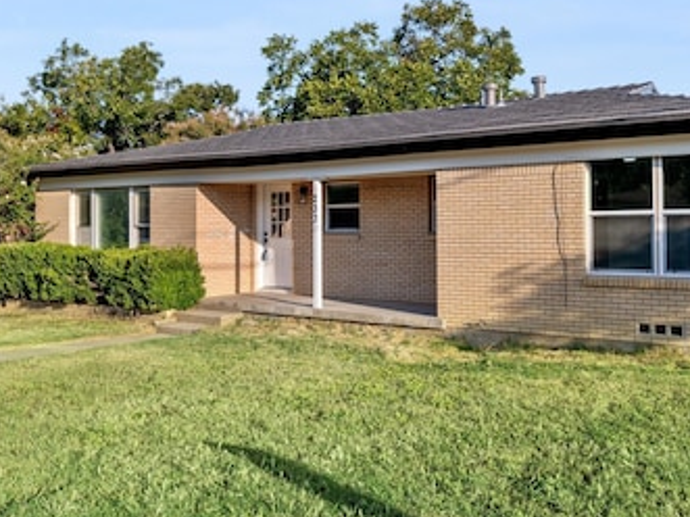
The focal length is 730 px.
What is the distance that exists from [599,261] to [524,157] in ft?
5.72

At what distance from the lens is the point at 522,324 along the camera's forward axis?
9762mm

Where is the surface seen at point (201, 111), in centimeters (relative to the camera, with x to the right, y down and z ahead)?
(-755, -796, 4064)

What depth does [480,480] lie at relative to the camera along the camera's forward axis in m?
4.64

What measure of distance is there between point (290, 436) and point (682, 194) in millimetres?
5502

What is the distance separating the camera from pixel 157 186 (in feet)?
49.5

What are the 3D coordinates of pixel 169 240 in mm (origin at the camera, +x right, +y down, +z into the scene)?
(-3261, -370, 14711)

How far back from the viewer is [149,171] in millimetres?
15331

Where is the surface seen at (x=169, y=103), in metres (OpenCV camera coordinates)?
(-8.83, -8.07, 39.19)

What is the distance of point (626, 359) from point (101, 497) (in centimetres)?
576

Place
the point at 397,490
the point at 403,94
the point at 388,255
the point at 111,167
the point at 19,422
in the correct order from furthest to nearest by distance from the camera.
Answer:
the point at 403,94 > the point at 111,167 > the point at 388,255 > the point at 19,422 > the point at 397,490

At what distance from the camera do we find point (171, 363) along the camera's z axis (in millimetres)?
9278

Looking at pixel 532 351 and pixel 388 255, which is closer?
pixel 532 351

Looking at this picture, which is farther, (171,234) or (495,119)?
(171,234)

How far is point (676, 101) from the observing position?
29.6ft

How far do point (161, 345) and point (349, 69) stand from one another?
91.5 feet

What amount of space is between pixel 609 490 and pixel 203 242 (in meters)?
11.0

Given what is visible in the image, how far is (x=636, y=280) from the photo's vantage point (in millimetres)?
8594

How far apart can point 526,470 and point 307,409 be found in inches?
97.4

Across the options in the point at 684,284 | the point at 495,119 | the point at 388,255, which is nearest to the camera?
the point at 684,284

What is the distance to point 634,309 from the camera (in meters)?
8.67

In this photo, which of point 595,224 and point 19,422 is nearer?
point 19,422

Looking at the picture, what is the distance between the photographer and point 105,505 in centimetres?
474
